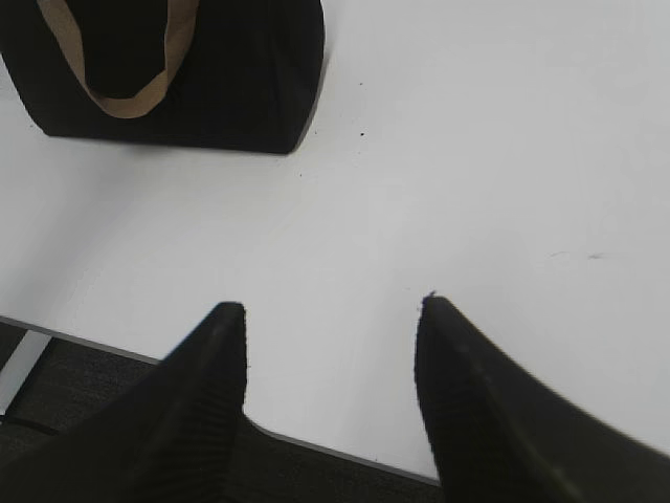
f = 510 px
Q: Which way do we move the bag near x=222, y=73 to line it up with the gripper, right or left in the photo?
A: Right.
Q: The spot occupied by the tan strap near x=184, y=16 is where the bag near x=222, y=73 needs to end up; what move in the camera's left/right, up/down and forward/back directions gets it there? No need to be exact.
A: 0.02 m to the left, 0.03 m up and 0.04 m back.
